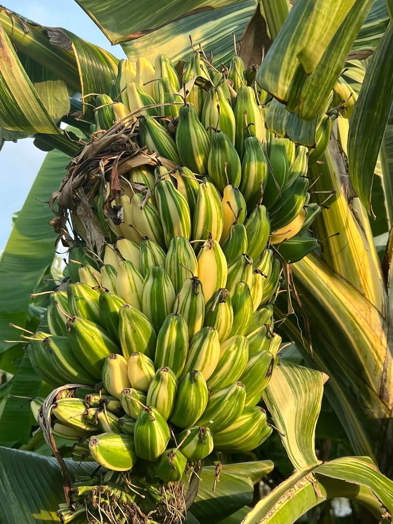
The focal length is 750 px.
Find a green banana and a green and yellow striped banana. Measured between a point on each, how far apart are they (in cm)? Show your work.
Green banana: pixel (248, 117), depth ≈ 140.0 cm
Green and yellow striped banana: pixel (172, 344), depth ≈ 117.2 cm
Difference in the image plane ≈ 41.9 cm
Depth difference = 140.0 − 117.2 = 22.8 cm
Total distance = √(difference in the image plane² + depth difference²) = √(41.9² + 22.8²) = 47.7 cm
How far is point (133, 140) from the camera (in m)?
1.37
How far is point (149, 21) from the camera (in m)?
1.83
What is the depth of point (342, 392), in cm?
161.4
